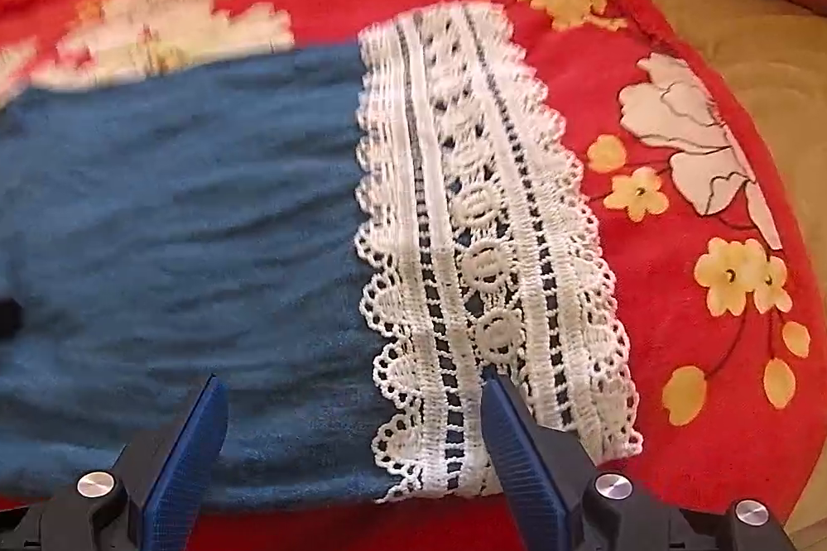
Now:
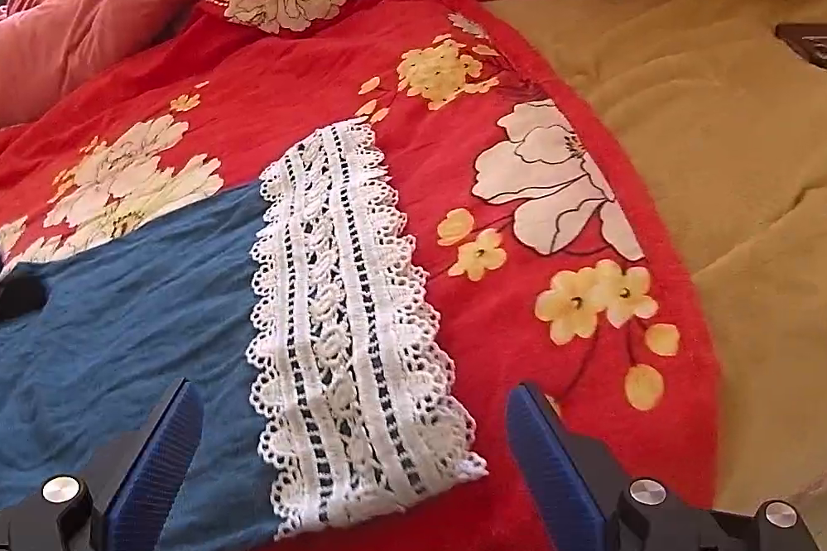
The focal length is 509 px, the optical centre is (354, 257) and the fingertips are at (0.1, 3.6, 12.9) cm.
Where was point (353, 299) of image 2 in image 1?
[518, 210]
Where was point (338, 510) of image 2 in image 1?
[474, 479]
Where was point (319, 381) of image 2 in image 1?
[462, 305]
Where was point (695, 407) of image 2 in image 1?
[816, 417]
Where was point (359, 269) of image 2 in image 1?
[521, 173]
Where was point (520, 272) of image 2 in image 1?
[679, 226]
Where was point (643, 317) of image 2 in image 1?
[782, 310]
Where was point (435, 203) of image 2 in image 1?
[581, 122]
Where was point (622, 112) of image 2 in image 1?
[751, 100]
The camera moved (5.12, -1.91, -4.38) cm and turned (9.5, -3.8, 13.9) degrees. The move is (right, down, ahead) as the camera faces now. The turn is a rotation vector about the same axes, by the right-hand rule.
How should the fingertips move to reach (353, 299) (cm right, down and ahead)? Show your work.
Match in image 1: (518, 210)
Lens distortion: small
Corrected for the turn = (518, 210) rotated by (-9.5, 3.8, -13.9) degrees = (548, 251)
Disparity in x = 548 − 353 = 195 px
Pixels from centre = 548 − 354 = 194 px
Depth = (focal length × move right − pixels from centre × move ahead) ÷ disparity = (509 × 5.12 − 194 × (-4.38)) ÷ 195 = (2606.08 − (-849.72)) ÷ 195 = 3455.8 ÷ 195 = 17.7 cm
Right of the camera = (x − centre x) × depth ÷ focal length = (353 − 354) × 17.7 ÷ 509 = 0.0 cm
Down from the camera = (y − centre y) × depth ÷ focal length = (299 − 257) × 17.7 ÷ 509 = 1.5 cm
Offset = (right, down, depth) − fingertips = (0.0, 1.5, 17.7) − (0.1, 3.6, 12.9) = (-0.1, -2.1, 4.8) cm
Between the fingers? no
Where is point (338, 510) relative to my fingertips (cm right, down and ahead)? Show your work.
Match in image 1: (474, 479)
Lens distortion: noticeable, but triangulation still works here
Corrected for the turn = (474, 479) rotated by (-9.5, 3.8, -13.9) degrees = (589, 549)
Disparity in x = 589 − 338 = 251 px
Pixels from centre = 589 − 354 = 235 px
Depth = (focal length × move right − pixels from centre × move ahead) ÷ disparity = (509 × 5.12 − 235 × (-4.38)) ÷ 251 = (2606.08 − (-1029.3)) ÷ 251 = 3635.38 ÷ 251 = 14.5 cm
Right of the camera ≈ -0.5 cm
Down from the camera ≈ 7.9 cm
Offset = (right, down, depth) − fingertips = (-0.5, 7.9, 14.5) − (0.1, 3.6, 12.9) = (-0.6, 4.3, 1.6) cm
Between the fingers? no
